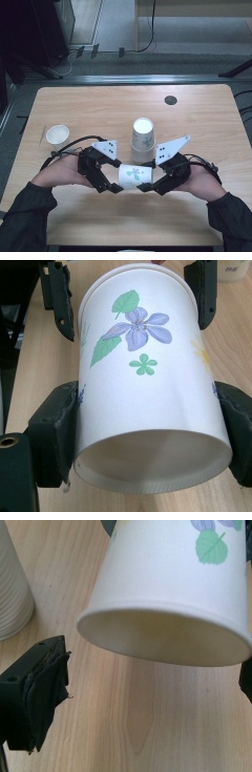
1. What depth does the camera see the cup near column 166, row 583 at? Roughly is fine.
6 centimetres
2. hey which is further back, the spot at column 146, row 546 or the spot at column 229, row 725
the spot at column 229, row 725
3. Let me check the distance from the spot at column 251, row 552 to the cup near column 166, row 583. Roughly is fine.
6 centimetres
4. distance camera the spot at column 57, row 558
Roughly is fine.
23 centimetres
